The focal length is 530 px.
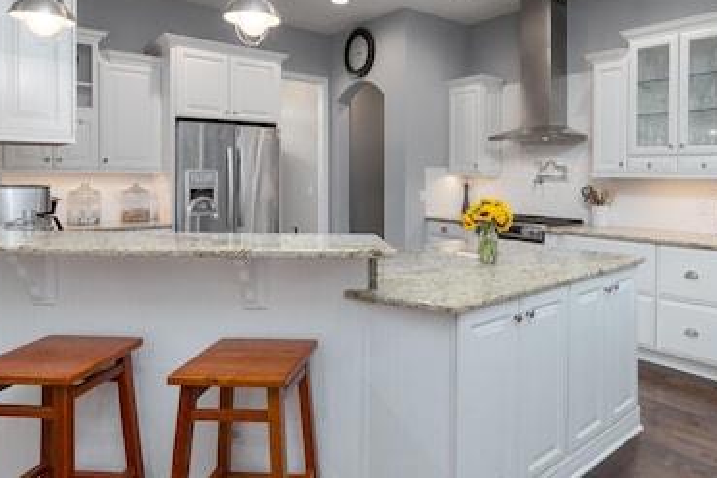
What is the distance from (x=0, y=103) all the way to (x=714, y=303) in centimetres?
402

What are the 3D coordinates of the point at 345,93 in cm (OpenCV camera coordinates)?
(-11, -162, 582)

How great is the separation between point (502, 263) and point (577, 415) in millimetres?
739

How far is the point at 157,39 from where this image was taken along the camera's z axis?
4.71 meters

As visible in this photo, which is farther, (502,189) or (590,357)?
(502,189)

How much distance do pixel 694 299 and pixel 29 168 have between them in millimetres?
4808

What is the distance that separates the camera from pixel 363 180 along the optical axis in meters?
5.97

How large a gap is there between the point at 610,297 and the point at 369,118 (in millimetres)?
4115

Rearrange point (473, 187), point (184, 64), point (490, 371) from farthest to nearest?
1. point (473, 187)
2. point (184, 64)
3. point (490, 371)

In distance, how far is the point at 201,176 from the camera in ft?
15.4

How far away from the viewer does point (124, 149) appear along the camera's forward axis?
4675 mm

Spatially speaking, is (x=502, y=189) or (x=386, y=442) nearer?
(x=386, y=442)

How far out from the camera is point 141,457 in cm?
214

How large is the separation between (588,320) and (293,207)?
4593 millimetres

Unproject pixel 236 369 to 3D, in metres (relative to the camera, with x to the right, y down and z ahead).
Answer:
(-0.35, 0.38, 1.71)

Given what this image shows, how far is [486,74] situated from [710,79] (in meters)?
2.32

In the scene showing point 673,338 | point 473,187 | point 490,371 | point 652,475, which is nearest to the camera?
point 490,371

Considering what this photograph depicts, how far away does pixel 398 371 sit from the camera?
192 centimetres

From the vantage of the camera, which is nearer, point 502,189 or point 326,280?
point 326,280

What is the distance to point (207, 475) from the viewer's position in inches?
85.0

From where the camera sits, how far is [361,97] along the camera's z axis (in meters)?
6.16

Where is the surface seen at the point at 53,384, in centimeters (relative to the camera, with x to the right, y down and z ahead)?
(-83, 39, 168)

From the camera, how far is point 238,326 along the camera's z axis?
2065mm
